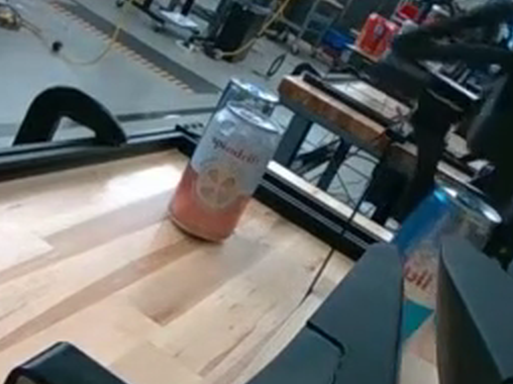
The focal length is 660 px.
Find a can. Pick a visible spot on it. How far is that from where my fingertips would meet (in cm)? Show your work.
Where the fingertips would meet: pixel (402, 275), depth: about 11.0 cm
Can: pixel (227, 166), depth: about 58.6 cm
Ahead = object depth - fingertip depth = 58.6 - 11.0 = 47.6 cm
Right of the fingertips: about -11.2 cm
Down from the fingertips: about -1.4 cm
Straight-line distance = sqrt(ahead^2 + right^2 + down^2) = sqrt(47.6^2 + (-11.2)^2 + (-1.4)^2) = 48.9 cm
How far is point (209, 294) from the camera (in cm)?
52.9
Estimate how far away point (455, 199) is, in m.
0.413
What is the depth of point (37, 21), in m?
4.396
